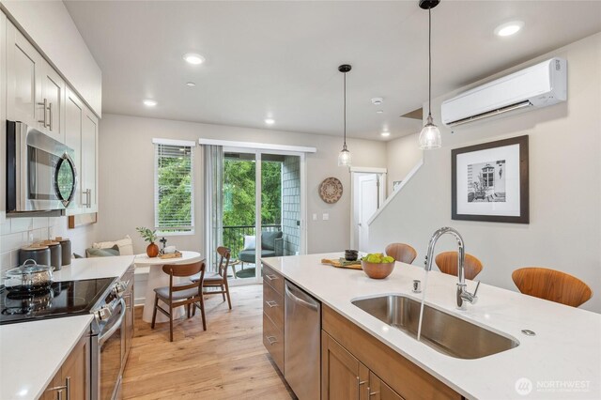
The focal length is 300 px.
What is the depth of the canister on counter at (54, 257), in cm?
221.9
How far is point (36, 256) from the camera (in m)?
1.98
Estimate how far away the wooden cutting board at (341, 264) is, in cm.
249.5
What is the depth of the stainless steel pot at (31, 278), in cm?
166.9
